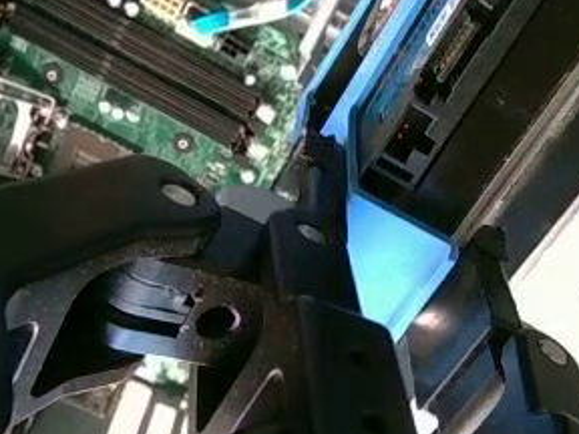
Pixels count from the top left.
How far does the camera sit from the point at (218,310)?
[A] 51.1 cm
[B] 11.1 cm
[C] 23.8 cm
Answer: B
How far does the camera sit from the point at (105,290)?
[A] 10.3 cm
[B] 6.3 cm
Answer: A
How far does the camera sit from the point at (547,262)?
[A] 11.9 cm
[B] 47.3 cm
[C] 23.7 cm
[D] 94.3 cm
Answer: B
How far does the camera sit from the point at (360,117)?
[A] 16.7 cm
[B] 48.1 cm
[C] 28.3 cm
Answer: A
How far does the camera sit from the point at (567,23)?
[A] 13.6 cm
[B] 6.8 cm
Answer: A
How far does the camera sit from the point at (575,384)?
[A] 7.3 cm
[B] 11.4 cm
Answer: B
